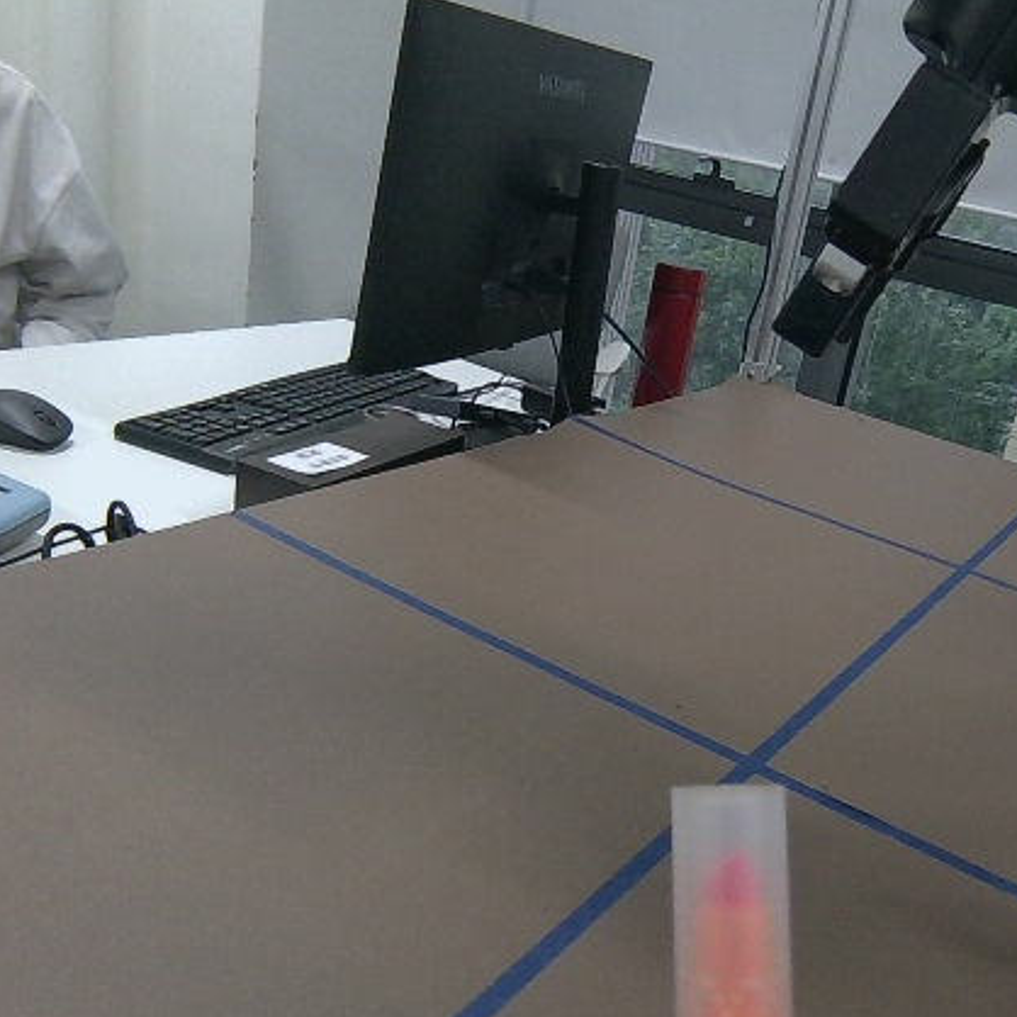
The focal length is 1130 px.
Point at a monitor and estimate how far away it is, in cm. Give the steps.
Location: (507, 105)
Endpoints: (471, 353), (530, 26)
Size in the image = √((530 − 471)² + (353 − 26)²) = 332 px
Real size ≈ 31.1 cm
Depth = focal length × real size / size in the image = 1130 × 31.1 / 332 = 105.9 cm
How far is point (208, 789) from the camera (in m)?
0.489
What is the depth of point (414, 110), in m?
0.935
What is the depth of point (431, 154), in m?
0.975
